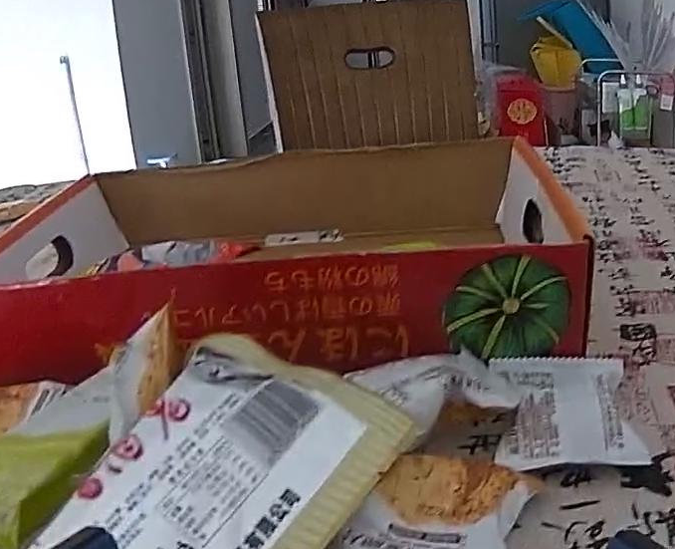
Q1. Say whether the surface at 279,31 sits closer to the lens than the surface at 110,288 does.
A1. nope

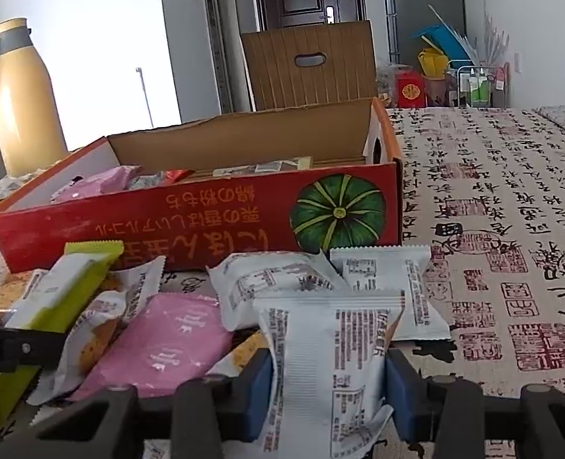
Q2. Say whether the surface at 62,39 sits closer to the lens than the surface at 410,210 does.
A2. nope

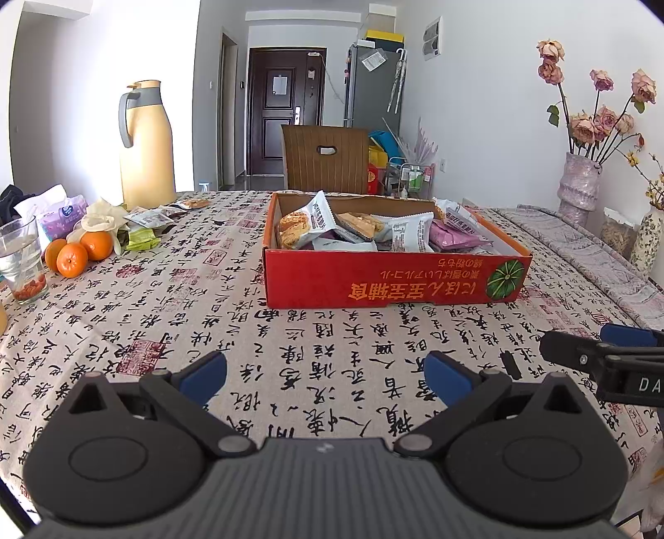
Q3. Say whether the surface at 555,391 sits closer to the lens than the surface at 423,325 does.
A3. yep

